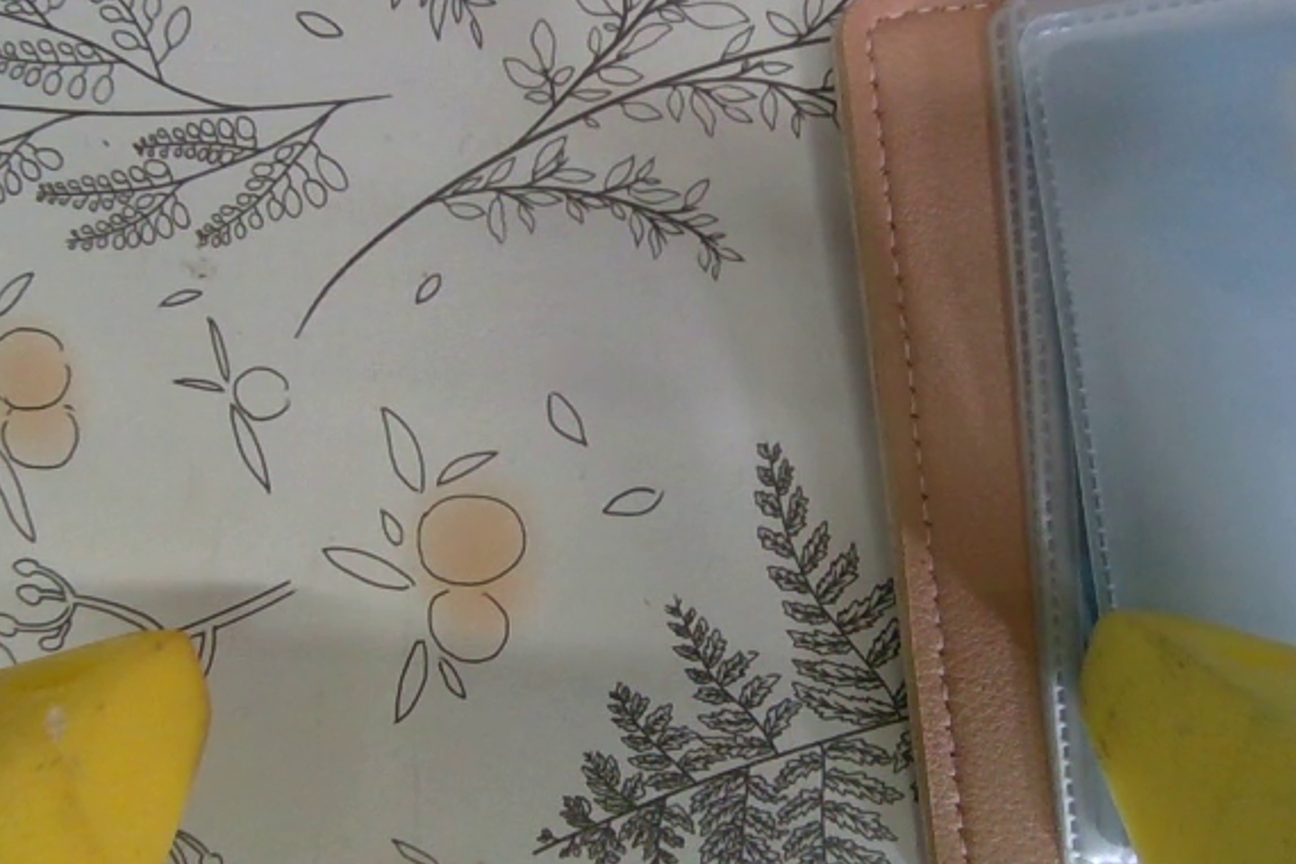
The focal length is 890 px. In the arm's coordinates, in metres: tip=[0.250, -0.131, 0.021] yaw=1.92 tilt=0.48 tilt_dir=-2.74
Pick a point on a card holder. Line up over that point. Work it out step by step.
Card holder: at (926, 364)
Spot straight below the gripper: (644, 639)
Offset right in the picture ~ 0.032 m
Offset up in the picture ~ 0.031 m
Picture right, in the arm's axes = (cos(yaw), sin(yaw)) = (cos(1.92), sin(1.92)) = (-0.342, 0.940)
Picture up, in the arm's axes = (-sin(yaw), cos(yaw)) = (-0.940, -0.342)
Move = offset right * picture right + offset up * picture up = 0.032 * (-0.342, 0.940) + 0.031 * (-0.940, -0.342) = (-0.040, 0.019) m
Goal = tip + move = (0.250, -0.131) + (-0.040, 0.019) = (0.210, -0.112) m
Length of the move = sqrt((-0.040)**2 + 0.019**2) = 0.044 m
Already lined up (within 0.02 m)? 0.044 >= 0.02, so no
